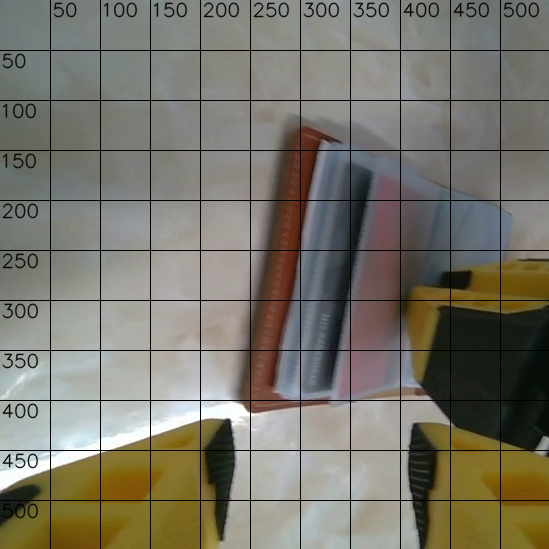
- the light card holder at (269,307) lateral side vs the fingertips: Left.
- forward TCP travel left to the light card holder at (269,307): 6.8 centimetres.
